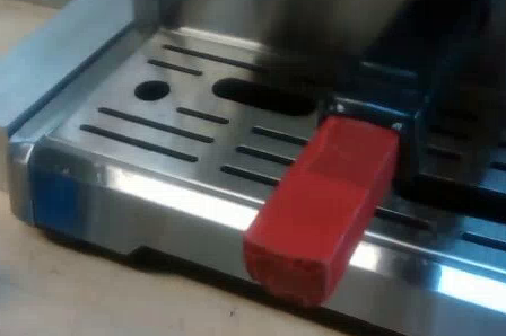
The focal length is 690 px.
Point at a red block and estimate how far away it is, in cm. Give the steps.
Position in the image: (304, 237)
Endpoints: (280, 184), (364, 228)
Size in the image = sqrt((364 - 280)**2 + (228 - 184)**2) = 95 px
Real size ~ 2.4 cm
Distance from the camera = focal length * real size / size in the image = 690 * 2.4 / 95 = 17.4 cm
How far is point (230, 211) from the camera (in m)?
0.31
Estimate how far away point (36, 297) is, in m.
0.35
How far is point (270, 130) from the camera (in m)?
0.34
